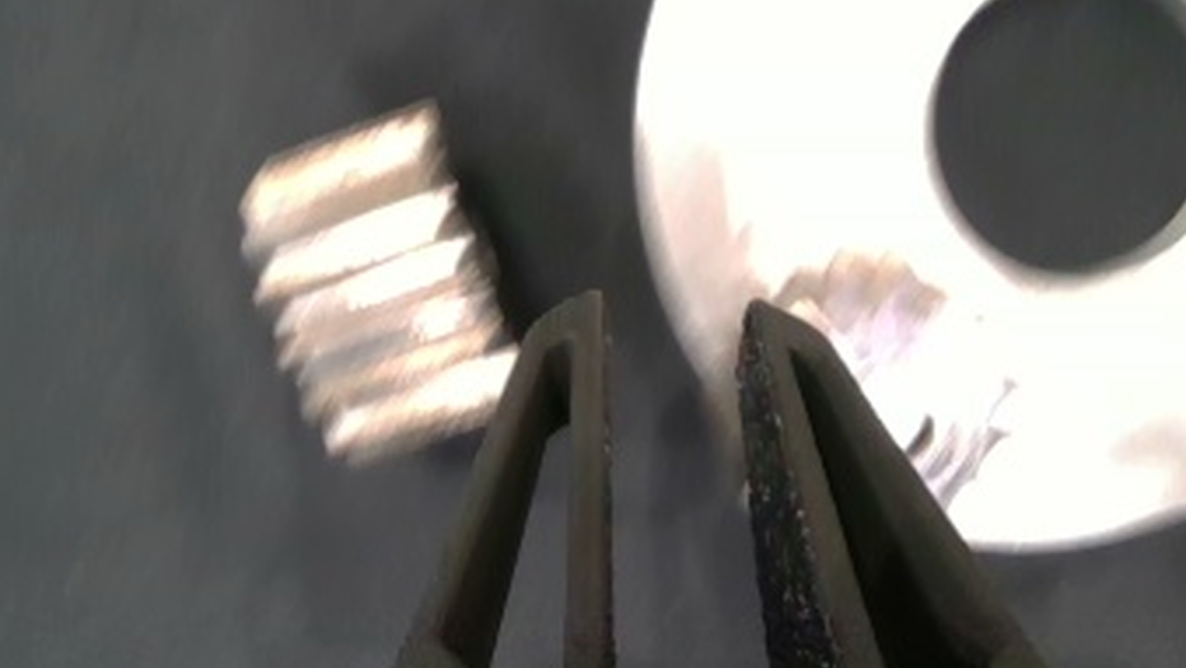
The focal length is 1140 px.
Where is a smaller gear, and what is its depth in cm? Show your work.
Location: (372, 281)
Edge pixels: (320, 140), (433, 441)
Span in the image = sqrt((433 - 320)^2 + (441 - 140)^2) = 322 px
Real span: about 4.7 cm
Distance from the camera = focal length * real span / span in the image = 1140 * 4.7 / 322 = 16.6 cm
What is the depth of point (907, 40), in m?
0.170
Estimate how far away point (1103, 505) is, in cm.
19.4
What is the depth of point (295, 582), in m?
0.195
